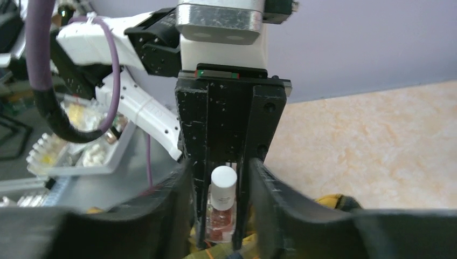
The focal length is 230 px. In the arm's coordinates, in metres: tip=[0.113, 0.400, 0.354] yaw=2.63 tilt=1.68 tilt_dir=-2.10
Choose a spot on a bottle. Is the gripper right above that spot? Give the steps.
Bottle: at (221, 214)
Spot straight below the gripper: (222, 163)
Error right in the image ≈ -0.007 m
Error up in the image ≈ -0.019 m
Image right, in the arm's axes = (cos(yaw), sin(yaw)) = (cos(2.63), sin(2.63)) = (-0.872, 0.490)
Image up, in the arm's axes = (-sin(yaw), cos(yaw)) = (-0.490, -0.872)
Move = error right × image right + error up × image up = -0.007 × (-0.872, 0.490) + (-0.019) × (-0.490, -0.872) = (0.015, 0.013) m
Goal = tip + move = (0.113, 0.400) + (0.015, 0.013) = (0.128, 0.413) m
Length of the move = √(0.015² + 0.013²) = 0.01985 m
Lined up (within 0.02 m)? 0.01985 < 0.02, so yes
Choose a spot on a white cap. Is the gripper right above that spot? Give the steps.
White cap: at (224, 177)
Spot straight below the gripper: (222, 163)
Error right in the image ≈ 0.002 m
Error up in the image ≈ -0.013 m
Image right, in the arm's axes = (cos(yaw), sin(yaw)) = (cos(2.63), sin(2.63)) = (-0.872, 0.490)
Image up, in the arm's axes = (-sin(yaw), cos(yaw)) = (-0.490, -0.872)
Move = error right × image right + error up × image up = 0.002 × (-0.872, 0.490) + (-0.013) × (-0.490, -0.872) = (0.005, 0.012) m
Goal = tip + move = (0.113, 0.400) + (0.005, 0.012) = (0.118, 0.412) m
Length of the move = √(0.005² + 0.012²) = 0.013 m
Lined up (within 0.02 m)? 0.013 < 0.02, so yes
